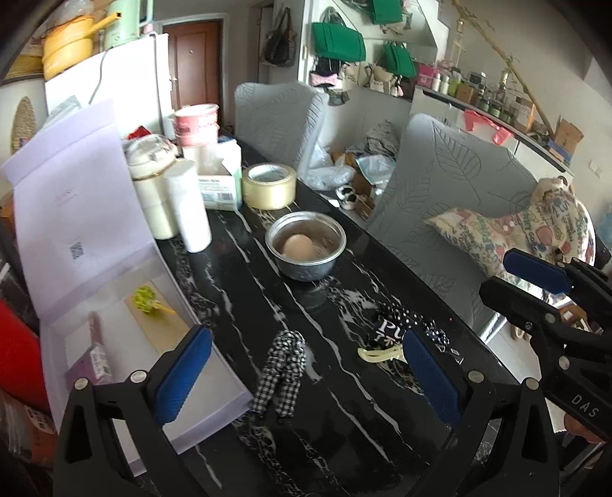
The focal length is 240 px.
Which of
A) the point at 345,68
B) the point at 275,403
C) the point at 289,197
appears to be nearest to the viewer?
the point at 275,403

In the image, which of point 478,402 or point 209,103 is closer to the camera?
point 478,402

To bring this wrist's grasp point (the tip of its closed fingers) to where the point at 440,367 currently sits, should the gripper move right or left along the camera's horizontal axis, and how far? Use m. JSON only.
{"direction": "right", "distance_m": 0.051}

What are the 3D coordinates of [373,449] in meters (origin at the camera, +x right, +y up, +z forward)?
(0.067, -0.186, 0.166)

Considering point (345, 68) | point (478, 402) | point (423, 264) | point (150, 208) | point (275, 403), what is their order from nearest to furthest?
point (478, 402) < point (275, 403) < point (150, 208) < point (423, 264) < point (345, 68)

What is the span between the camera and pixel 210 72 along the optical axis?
8.089 feet

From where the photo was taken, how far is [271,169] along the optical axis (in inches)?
17.34

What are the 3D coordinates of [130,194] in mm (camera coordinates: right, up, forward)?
(-231, 86, 240)

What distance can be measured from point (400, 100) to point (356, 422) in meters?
2.163

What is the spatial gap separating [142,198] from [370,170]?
64.22 inches

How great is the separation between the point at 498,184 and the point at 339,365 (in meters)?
0.449

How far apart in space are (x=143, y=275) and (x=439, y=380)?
334mm

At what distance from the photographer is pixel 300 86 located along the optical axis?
53.2 cm

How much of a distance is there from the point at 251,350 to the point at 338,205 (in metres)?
1.416

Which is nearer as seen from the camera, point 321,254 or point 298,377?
point 298,377

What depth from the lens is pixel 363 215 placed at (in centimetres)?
159.3

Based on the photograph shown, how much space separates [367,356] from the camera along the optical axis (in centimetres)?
22.5

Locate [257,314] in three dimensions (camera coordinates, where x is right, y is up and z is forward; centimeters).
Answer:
(-5.5, -6.6, 26.9)

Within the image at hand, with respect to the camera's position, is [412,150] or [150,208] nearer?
[150,208]

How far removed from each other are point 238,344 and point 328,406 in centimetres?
11.7

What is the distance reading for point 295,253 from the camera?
0.296 meters

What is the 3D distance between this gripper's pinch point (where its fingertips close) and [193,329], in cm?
6.1

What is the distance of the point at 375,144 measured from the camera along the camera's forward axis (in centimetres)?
169.5

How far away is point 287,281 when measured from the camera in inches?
12.06

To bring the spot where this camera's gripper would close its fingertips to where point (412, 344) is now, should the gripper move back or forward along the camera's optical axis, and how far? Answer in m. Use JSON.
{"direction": "back", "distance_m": 0.036}

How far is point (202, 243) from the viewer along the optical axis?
12.97 inches

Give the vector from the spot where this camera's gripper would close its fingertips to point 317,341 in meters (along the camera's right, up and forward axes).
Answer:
(0.015, -0.057, 0.121)
